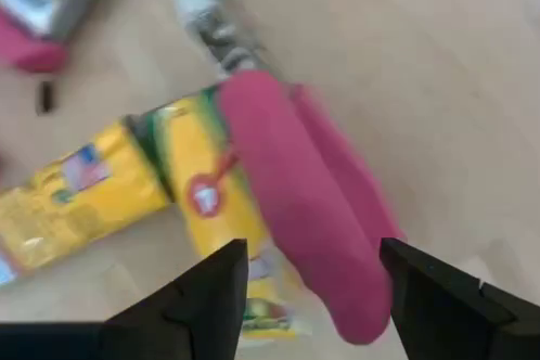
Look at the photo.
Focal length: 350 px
Input: Vertically in the frame, which direction is the yellow box @ (72, 201) from the pink handles @ (348, 298): down or up?
Output: up
Input: With the yellow box @ (72, 201) as the goal, is the required motion of the pink handles @ (348, 298) to the left or to the right in the image?
Output: left
